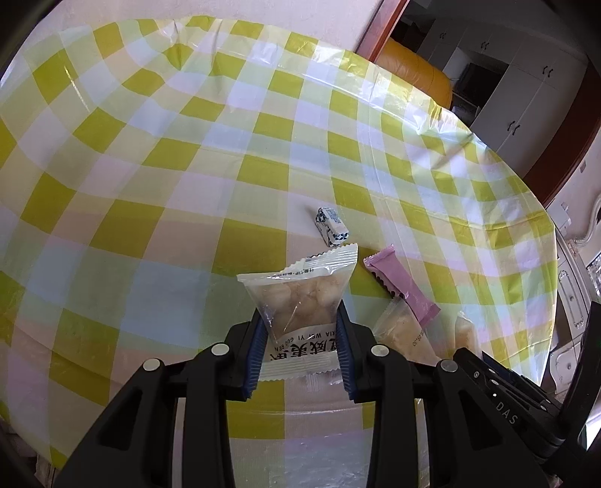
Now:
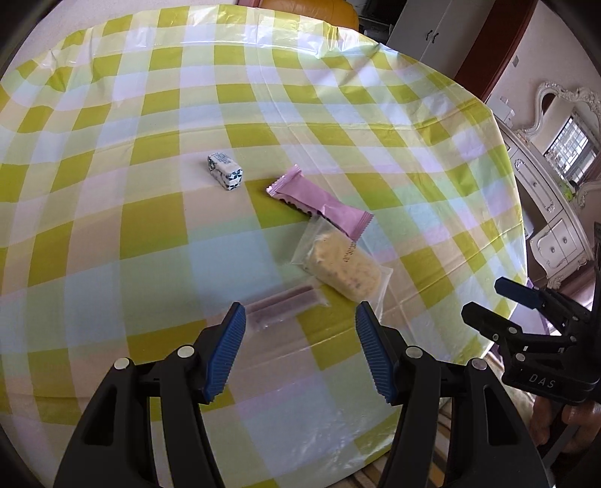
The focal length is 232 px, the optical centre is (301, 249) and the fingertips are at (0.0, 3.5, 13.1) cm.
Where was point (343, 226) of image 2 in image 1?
[417, 314]
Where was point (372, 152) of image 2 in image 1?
[447, 245]
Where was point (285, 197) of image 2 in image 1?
[377, 271]
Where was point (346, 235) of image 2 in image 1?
[418, 323]
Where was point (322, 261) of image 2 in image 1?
[396, 340]
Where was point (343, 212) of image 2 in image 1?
[420, 301]
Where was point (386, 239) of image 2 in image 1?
[442, 332]
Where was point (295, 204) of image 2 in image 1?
[384, 280]
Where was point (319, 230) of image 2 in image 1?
[401, 313]
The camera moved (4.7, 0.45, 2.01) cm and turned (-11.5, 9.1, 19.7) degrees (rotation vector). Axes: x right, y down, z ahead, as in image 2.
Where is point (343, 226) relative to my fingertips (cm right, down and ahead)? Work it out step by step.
In image 1: (417, 314)
Lens distortion: too large to triangulate
Estimated depth: about 18.5 cm
Right of the camera = (x - centre x) * depth / focal length = (343 - 301) * 18.5 / 232 = 3.3 cm
Down from the camera = (y - centre y) * depth / focal length = (226 - 249) * 18.5 / 232 = -1.8 cm
From the fingertips = (right, down, depth) - fingertips = (3.3, -1.8, 18.5) - (0.0, 3.5, 13.1) = (3.3, -5.3, 5.4) cm
Between the fingers? no
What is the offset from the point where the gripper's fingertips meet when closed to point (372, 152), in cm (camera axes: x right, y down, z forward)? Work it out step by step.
In image 1: (447, 245)
Lens distortion: too large to triangulate
Estimated depth: about 30.2 cm
Right of the camera: about 10.3 cm
Down from the camera: about -14.0 cm
From the fingertips = (right, down, depth) - fingertips = (10.3, -14.0, 30.2) - (0.0, 3.5, 13.1) = (10.3, -17.5, 17.1) cm
Between the fingers? no
